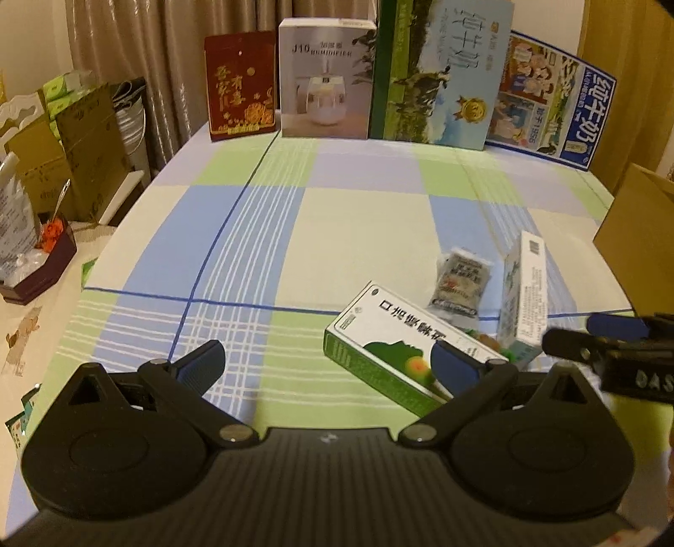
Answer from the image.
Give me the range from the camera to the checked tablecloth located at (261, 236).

30.1 cm

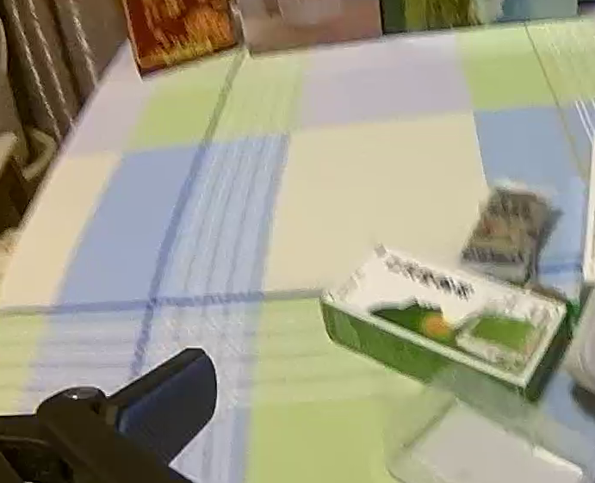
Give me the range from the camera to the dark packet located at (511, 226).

36.0 cm

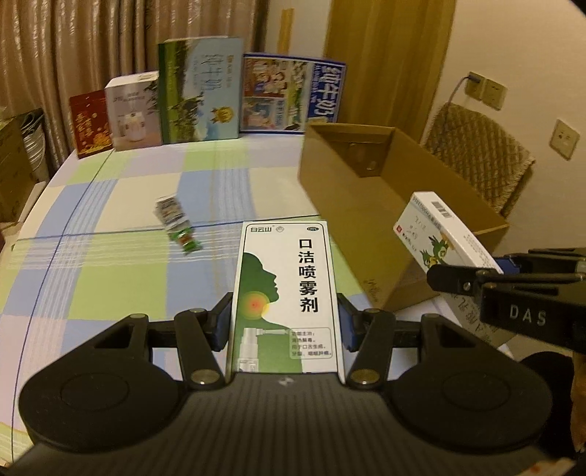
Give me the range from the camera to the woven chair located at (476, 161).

70.9 cm

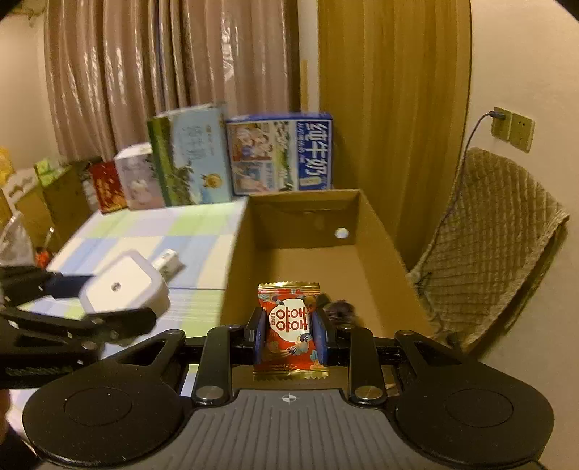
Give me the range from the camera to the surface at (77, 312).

42.5 cm

